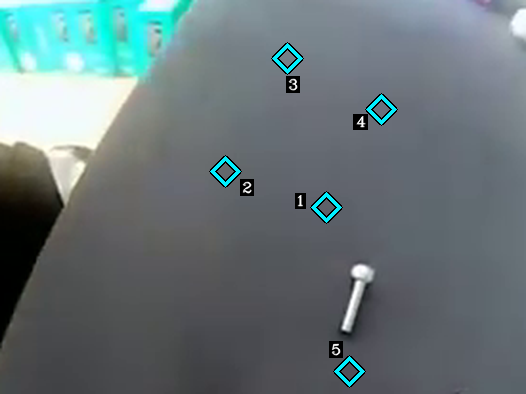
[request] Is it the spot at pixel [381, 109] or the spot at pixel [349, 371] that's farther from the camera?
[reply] the spot at pixel [381, 109]
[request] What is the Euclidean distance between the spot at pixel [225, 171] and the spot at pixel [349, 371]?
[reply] 93 millimetres
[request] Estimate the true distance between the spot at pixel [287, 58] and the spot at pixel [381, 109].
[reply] 57 millimetres
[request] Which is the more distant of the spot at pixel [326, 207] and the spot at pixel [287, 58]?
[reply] the spot at pixel [287, 58]
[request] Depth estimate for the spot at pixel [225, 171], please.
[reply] 168 millimetres
